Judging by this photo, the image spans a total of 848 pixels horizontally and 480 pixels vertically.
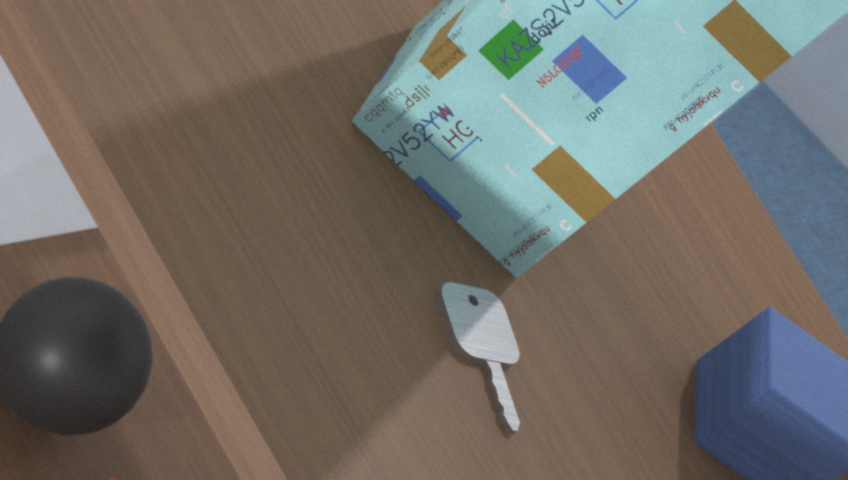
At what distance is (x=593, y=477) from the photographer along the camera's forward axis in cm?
80.3

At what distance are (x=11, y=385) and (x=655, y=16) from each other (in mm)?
319

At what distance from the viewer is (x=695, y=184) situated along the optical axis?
938 mm

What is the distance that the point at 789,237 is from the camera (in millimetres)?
3441

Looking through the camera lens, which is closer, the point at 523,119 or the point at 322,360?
the point at 322,360

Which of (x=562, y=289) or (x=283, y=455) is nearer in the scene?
(x=283, y=455)

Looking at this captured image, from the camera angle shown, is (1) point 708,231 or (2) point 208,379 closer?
(2) point 208,379

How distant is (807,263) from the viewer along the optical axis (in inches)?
135.22

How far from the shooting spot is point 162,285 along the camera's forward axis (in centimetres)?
72.8

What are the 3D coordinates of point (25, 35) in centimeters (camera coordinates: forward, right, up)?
(74.6, -10.9, 5.6)

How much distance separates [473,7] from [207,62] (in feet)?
0.26

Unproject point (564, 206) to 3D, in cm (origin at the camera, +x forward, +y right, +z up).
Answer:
(81.4, 4.2, 1.0)

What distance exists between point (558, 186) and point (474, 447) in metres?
0.09

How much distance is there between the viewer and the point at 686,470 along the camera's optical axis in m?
0.84

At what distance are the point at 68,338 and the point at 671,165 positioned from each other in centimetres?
22.3

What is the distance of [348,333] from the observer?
763 mm

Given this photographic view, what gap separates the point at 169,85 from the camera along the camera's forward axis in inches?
30.41
